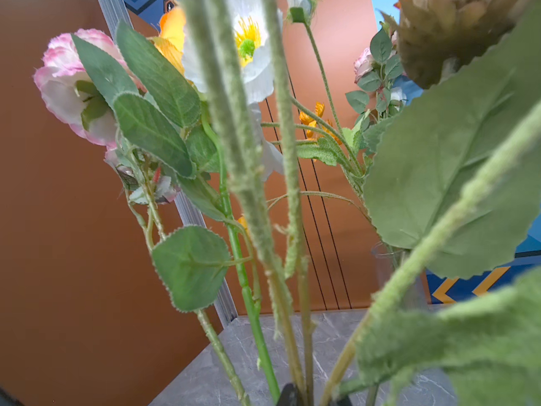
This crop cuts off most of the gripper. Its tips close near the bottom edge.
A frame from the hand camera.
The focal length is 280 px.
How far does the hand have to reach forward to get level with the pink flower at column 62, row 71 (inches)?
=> About 6.1 inches.
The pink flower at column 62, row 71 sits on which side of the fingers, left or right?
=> Left.
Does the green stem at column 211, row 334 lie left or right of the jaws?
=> Left.
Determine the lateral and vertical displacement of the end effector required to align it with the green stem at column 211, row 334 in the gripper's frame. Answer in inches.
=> Left 2.4 inches, down 1.6 inches.
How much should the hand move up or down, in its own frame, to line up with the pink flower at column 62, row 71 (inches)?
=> Up 3.6 inches.
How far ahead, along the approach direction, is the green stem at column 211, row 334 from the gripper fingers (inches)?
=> About 2.6 inches.
